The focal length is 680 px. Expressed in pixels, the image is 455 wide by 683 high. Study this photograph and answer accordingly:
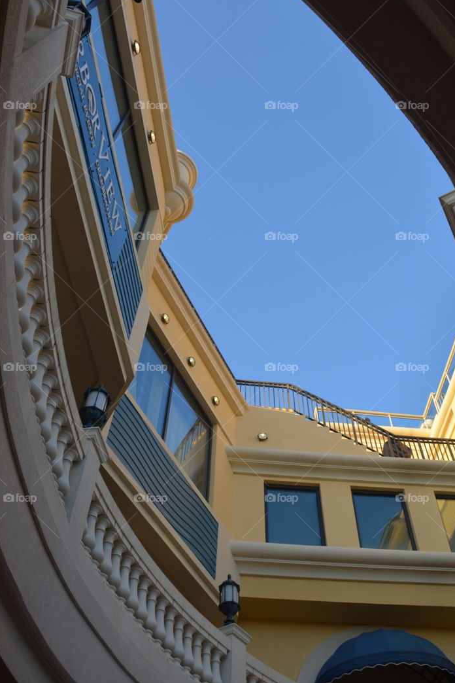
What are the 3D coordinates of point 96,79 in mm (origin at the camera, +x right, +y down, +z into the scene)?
(-1577, -3149, 8193)

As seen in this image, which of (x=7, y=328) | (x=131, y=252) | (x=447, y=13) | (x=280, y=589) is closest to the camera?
(x=447, y=13)

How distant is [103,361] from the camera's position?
27.8 ft

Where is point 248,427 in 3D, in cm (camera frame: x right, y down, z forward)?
(45, 190, 1516)

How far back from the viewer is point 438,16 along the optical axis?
3.53m

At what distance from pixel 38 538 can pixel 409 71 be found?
3.85m

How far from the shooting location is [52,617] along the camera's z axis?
477 cm

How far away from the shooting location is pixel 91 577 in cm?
555

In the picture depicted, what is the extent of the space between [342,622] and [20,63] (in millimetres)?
10862

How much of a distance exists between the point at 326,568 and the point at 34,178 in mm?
9419

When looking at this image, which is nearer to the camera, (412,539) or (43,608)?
(43,608)

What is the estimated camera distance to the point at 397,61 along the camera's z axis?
3933mm

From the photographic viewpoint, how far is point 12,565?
14.2ft

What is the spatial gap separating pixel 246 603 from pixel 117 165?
7.43 metres

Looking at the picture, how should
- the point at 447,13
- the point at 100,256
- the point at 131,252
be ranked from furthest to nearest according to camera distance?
1. the point at 131,252
2. the point at 100,256
3. the point at 447,13

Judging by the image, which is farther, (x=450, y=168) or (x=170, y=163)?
(x=170, y=163)

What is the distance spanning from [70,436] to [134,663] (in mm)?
1947

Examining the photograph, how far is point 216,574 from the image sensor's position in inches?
439

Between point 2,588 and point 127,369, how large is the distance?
174 inches

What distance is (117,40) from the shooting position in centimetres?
976

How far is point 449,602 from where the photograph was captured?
11941 millimetres

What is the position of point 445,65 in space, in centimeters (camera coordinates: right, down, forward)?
(120, -153, 375)
